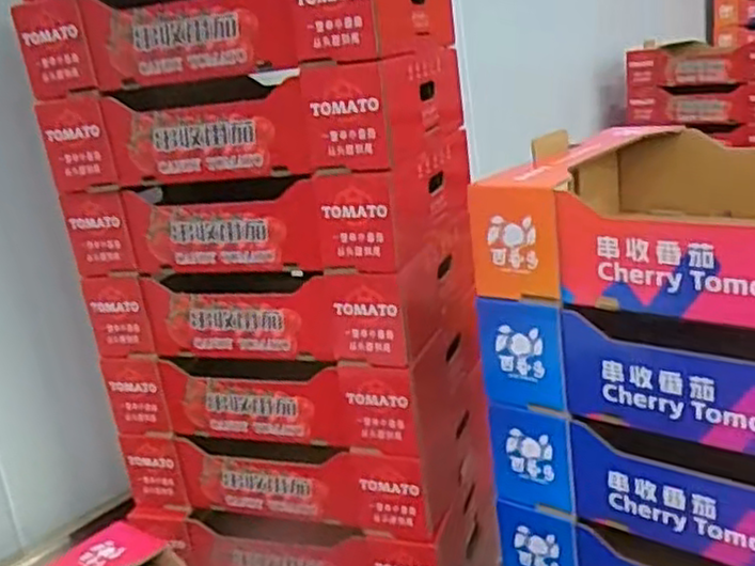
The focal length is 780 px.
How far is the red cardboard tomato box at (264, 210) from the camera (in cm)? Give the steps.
Edge pixels: (74, 259), (467, 192)
True size ≈ 46.9 cm
Apparent size = √((467 - 74)² + (259 - 192)²) = 399 px
Depth = focal length × true size / apparent size = 780 × 46.9 / 399 = 91.7 cm
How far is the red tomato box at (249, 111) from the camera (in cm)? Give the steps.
Edge pixels: (46, 154), (462, 103)
True size ≈ 48.0 cm
Apparent size = √((462 - 46)² + (154 - 103)²) = 419 px
Depth = focal length × true size / apparent size = 780 × 48.0 / 419 = 89.4 cm
